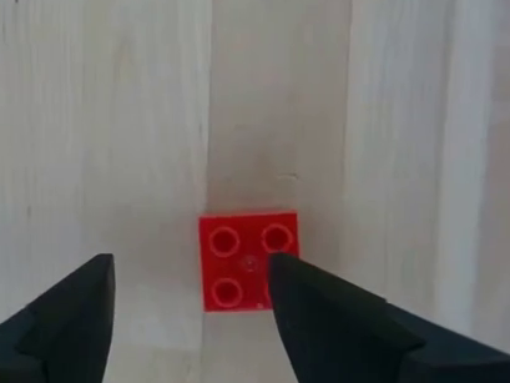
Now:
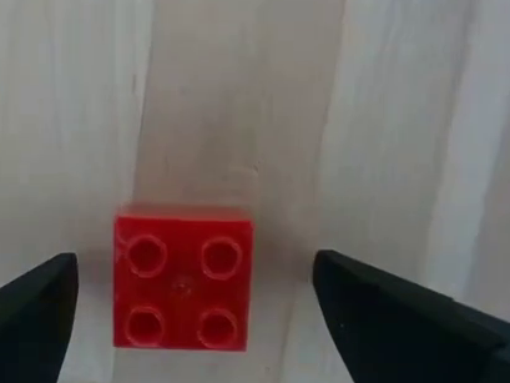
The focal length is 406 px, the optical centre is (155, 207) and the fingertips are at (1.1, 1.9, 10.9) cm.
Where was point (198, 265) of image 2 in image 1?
[261, 245]
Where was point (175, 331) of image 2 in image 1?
[249, 295]
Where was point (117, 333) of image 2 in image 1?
[206, 300]
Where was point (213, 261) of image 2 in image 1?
[271, 242]
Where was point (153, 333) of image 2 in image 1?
[234, 298]
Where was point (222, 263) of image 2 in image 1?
[278, 243]
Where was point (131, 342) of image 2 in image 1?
[218, 305]
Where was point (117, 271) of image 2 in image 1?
[203, 254]
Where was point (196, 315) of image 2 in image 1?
[263, 282]
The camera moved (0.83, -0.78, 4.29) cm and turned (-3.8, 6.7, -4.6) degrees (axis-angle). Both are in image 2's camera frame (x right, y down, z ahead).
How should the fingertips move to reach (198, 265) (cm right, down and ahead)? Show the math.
Same point in image 1: (261, 245)
Lens distortion: small
With the camera's turn undone = (261, 245) rotated by (3.8, -6.7, 4.6) degrees = (209, 224)
Disparity in y = 224 - 265 = -41 px
Pixels from centre = 224 - 207 = 17 px
Depth = (focal length · move down - pixels from centre · move ahead) / disparity = (406 · (-0.78) - 17 · 4.29) / (-41) = (-316.68 - 72.93) / (-41) = -389.61 / (-41) = 9.5 cm
Right of the camera = (x - centre x) · depth / focal length = (198 - 155) · 9.5 / 406 = 1.0 cm
Down from the camera = (y - centre y) · depth / focal length = (265 - 207) · 9.5 / 406 = 1.4 cm
Offset = (right, down, depth) - fingertips = (1.0, 1.4, 9.5) - (1.1, 1.9, 10.9) = (-0.1, -0.5, -1.4) cm
If I closed now, would that point be between the fingertips? yes
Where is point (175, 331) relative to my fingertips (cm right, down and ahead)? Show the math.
Same point in image 1: (249, 295)
Lens distortion: small
With the camera's turn undone = (249, 295) rotated by (3.8, -6.7, 4.6) degrees = (193, 271)
Disparity in y = 271 - 331 = -60 px
Pixels from centre = 271 - 207 = 64 px
Depth = (focal length · move down - pixels from centre · move ahead) / disparity = (406 · (-0.78) - 64 · 4.29) / (-60) = (-316.68 - 274.56) / (-60) = -591.24 / (-60) = 9.9 cm
Right of the camera = (x - centre x) · depth / focal length = (175 - 155) · 9.9 / 406 = 0.5 cm
Down from the camera = (y - centre y) · depth / focal length = (331 - 207) · 9.9 / 406 = 3.0 cm
Offset = (right, down, depth) - fingertips = (0.5, 3.0, 9.9) - (1.1, 1.9, 10.9) = (-0.6, 1.1, -1.0) cm
If I closed now, would that point be between the fingertips? yes
